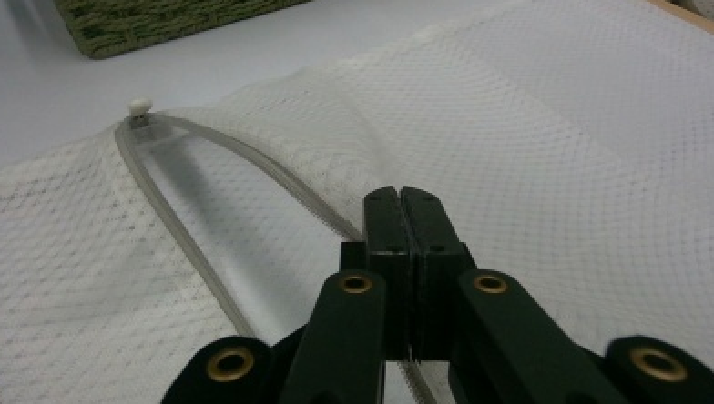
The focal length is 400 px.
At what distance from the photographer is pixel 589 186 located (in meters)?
0.213

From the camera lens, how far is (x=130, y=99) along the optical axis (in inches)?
9.61

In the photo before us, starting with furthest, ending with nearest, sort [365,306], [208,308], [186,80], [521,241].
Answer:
[186,80]
[521,241]
[208,308]
[365,306]

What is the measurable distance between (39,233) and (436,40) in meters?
0.272

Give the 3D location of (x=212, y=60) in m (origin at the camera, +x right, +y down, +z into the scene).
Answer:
(-0.099, -0.097, 0.272)

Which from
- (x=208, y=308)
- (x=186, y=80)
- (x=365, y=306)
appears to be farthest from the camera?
(x=186, y=80)

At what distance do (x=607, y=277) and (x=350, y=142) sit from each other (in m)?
0.145

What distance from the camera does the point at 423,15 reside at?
0.320 meters

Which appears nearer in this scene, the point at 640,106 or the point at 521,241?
the point at 521,241

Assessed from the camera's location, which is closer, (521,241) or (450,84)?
(521,241)

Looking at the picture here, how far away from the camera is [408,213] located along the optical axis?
0.097 metres

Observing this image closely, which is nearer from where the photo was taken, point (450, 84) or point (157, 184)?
point (157, 184)

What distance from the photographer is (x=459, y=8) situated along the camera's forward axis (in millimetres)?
331

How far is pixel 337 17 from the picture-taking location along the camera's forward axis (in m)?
0.313

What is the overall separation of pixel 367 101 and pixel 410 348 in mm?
193

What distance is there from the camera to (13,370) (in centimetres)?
14.8

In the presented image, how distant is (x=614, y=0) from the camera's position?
346mm

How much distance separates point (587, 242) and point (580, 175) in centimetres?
4.6

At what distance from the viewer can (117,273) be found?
6.82 inches

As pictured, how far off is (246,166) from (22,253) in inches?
4.14

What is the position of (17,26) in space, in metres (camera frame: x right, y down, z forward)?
(-0.243, -0.126, 0.285)

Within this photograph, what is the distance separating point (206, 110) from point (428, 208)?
186 mm

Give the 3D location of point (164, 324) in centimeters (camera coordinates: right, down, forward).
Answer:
(-7.7, 4.9, 16.1)
